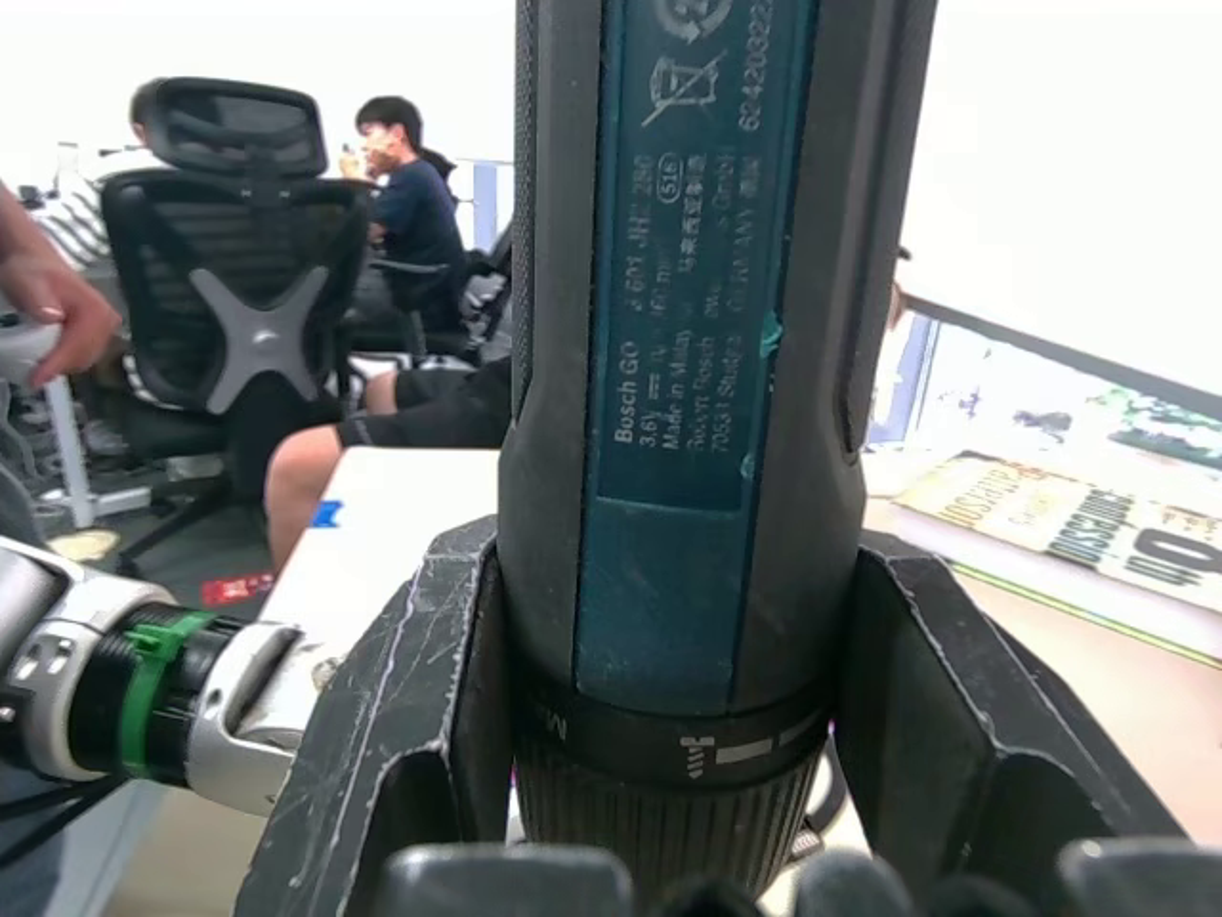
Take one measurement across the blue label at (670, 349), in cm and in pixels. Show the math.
Real span: about 1.5 cm
Opposite edges: (596, 341), (772, 360)
Apparent span = sqrt((772 - 596)^2 + (360 - 341)^2) = 177 px
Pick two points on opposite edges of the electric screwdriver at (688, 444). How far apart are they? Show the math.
Real span: about 3.2 cm
Opposite edges: (509, 437), (858, 451)
Apparent span = sqrt((858 - 509)^2 + (451 - 437)^2) = 349 px
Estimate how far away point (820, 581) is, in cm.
7.1
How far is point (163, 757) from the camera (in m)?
0.230
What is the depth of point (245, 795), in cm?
22.7
